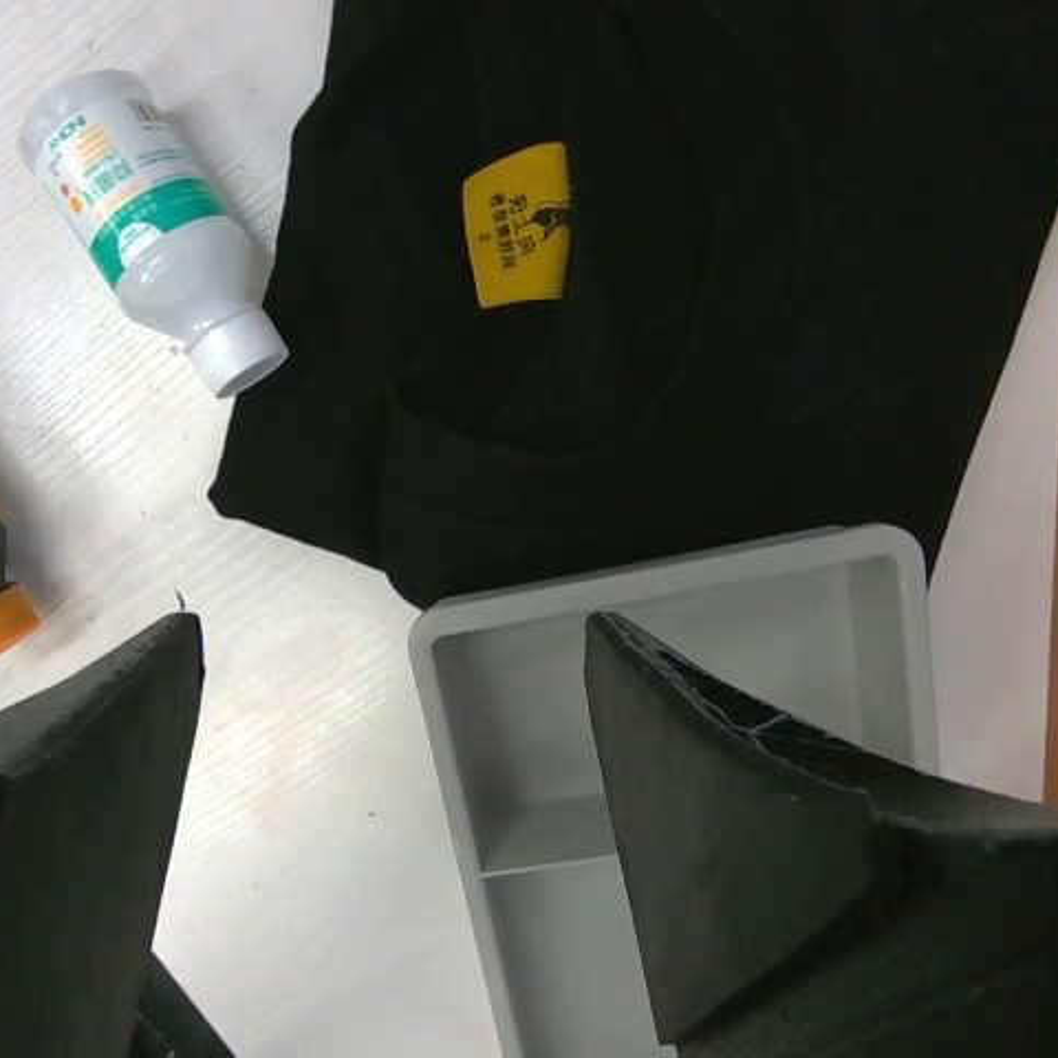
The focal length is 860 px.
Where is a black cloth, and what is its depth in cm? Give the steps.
Position in the image: (816, 186)
Edges: (267, 301), (1023, 301)
Span in the image = 1023 - 267 = 756 px
True span ≈ 23.7 cm
Distance = focal length * true span / span in the image = 860 * 23.7 / 756 = 27.0 cm
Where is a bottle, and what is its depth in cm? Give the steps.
Position in the image: (102, 148)
Edges: (102, 271), (215, 194)
Span in the image = sqrt((215 - 102)^2 + (271 - 194)^2) = 137 px
True span ≈ 4.2 cm
Distance = focal length * true span / span in the image = 860 * 4.2 / 137 = 26.4 cm
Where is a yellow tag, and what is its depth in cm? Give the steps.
Position in the image: (519, 197)
Edges: (511, 156), (528, 301)
Span in the image = sqrt((528 - 511)^2 + (301 - 156)^2) = 146 px
True span ≈ 4.4 cm
Distance = focal length * true span / span in the image = 860 * 4.4 / 146 = 25.9 cm
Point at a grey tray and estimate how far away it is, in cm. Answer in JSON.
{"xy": [812, 618], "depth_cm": 27.6}
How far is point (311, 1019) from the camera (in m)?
0.33
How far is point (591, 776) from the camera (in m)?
0.30
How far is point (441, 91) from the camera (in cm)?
26.6
